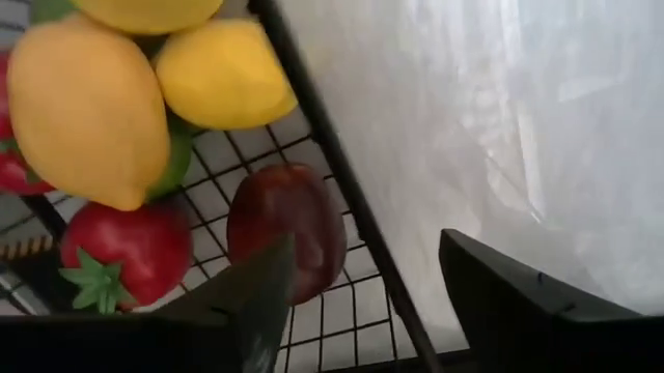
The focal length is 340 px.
| wrist-cam gripper alignment to the yellow lemon at x=209, y=53 | Left by 3 inches / up by 2 inches |
